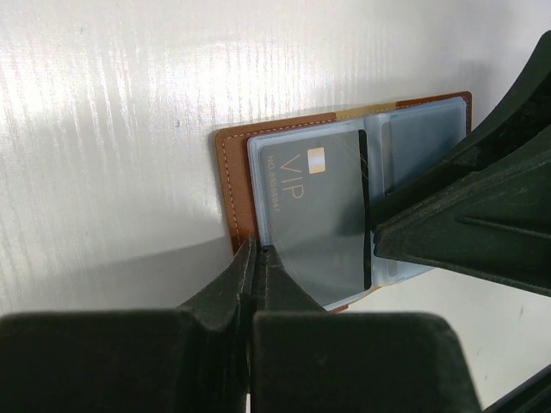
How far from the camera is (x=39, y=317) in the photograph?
0.110ft

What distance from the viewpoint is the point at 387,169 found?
16.9 cm

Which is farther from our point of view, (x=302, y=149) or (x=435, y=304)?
(x=435, y=304)

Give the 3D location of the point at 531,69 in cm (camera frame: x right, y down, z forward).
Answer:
(11.7, -6.5, 15.3)

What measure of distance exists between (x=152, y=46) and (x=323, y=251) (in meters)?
0.11

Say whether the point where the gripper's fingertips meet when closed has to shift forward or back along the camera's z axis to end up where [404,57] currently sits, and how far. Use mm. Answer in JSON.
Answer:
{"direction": "forward", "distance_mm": 28}

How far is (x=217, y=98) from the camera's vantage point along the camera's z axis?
0.14 meters

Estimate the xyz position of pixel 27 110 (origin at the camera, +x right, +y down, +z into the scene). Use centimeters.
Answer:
(-8.0, -3.2, 10.7)

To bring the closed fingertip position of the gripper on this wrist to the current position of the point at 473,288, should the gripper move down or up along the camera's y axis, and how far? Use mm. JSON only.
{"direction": "down", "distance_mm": 40}

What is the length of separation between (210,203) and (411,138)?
107mm

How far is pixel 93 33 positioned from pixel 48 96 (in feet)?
0.08

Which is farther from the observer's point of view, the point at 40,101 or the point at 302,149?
the point at 302,149

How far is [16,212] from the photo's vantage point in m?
0.11

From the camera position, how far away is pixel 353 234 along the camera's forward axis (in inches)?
6.70

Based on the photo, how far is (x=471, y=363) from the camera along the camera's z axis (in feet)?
0.90

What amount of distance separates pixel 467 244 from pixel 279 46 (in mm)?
115

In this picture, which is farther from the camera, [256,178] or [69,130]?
[256,178]

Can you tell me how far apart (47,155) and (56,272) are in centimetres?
4.1

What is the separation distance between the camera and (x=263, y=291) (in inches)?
3.60

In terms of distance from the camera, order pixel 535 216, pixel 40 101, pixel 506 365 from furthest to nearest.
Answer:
pixel 506 365 → pixel 535 216 → pixel 40 101

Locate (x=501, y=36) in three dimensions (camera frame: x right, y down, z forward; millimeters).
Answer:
(142, -110, 211)

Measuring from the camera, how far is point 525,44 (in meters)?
0.22

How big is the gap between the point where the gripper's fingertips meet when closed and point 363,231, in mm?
56

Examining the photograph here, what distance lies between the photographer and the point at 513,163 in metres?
0.13

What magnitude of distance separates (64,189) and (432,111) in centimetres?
17.1

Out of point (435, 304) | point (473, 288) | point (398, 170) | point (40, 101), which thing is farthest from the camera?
point (473, 288)

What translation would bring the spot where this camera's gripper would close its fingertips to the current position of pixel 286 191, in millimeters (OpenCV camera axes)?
(10, -27, 0)
